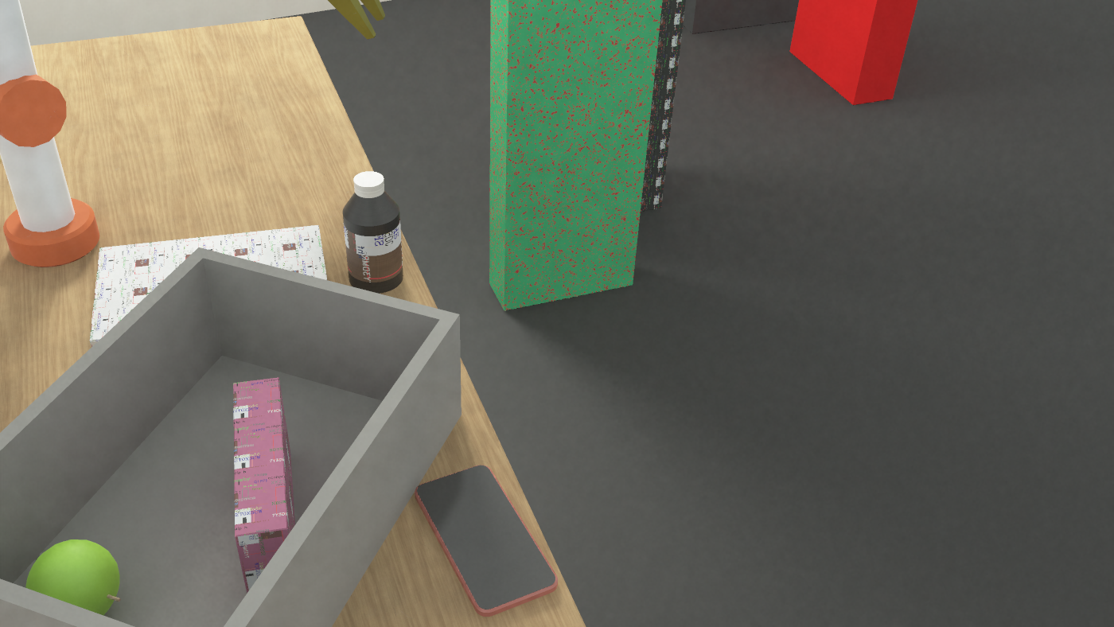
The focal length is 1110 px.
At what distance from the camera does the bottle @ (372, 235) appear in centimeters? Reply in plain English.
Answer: The range from the camera to the bottle @ (372, 235) is 112.7 cm.
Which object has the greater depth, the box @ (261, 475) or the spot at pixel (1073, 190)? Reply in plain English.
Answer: Measured from the camera, the farther of the box @ (261, 475) and the spot at pixel (1073, 190) is the spot at pixel (1073, 190).
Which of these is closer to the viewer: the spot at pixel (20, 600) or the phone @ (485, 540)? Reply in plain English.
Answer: The nearer to the camera, of the spot at pixel (20, 600) and the phone @ (485, 540), is the spot at pixel (20, 600).
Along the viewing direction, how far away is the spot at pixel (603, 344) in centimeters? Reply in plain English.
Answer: The spot at pixel (603, 344) appears at a camera distance of 227.7 cm.
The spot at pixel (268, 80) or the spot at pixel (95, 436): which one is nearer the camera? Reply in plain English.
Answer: From the camera's viewpoint, the closer of the spot at pixel (268, 80) and the spot at pixel (95, 436) is the spot at pixel (95, 436).
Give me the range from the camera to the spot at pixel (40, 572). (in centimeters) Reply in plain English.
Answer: The photo places the spot at pixel (40, 572) at a depth of 80.1 cm.
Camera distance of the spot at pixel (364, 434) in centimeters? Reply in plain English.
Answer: The spot at pixel (364, 434) has a depth from the camera of 84.3 cm.
